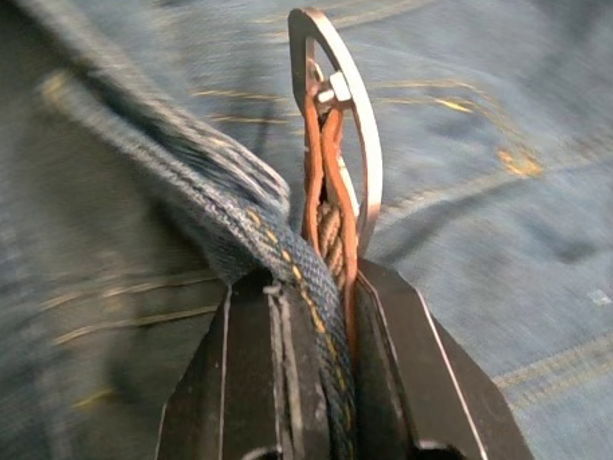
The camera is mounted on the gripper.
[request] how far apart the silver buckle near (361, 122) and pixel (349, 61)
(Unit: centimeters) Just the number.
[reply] 1.1
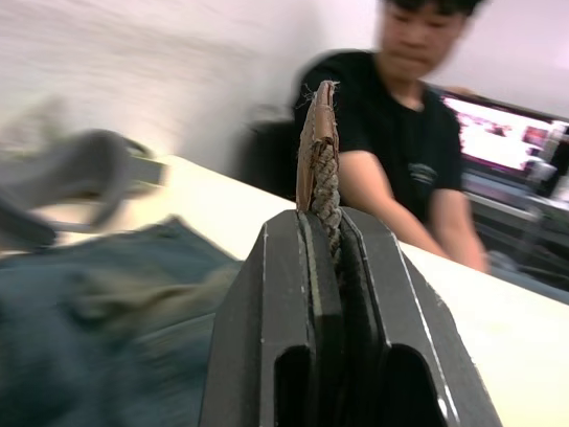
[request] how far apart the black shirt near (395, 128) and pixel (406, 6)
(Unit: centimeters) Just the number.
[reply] 23.5
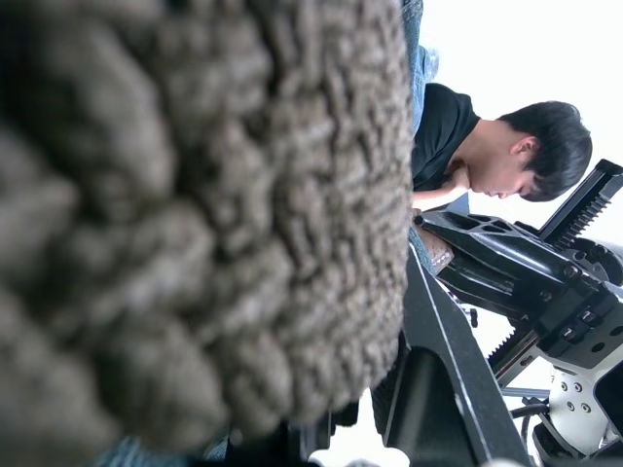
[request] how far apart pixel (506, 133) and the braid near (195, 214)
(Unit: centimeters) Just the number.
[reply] 100.0
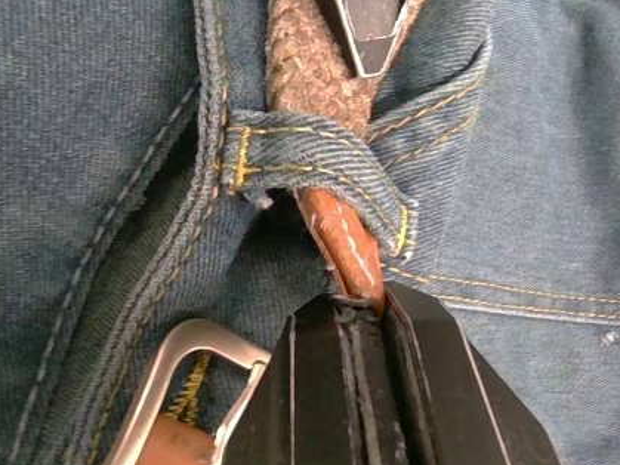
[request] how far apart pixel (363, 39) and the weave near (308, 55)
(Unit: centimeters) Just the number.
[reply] 1.0
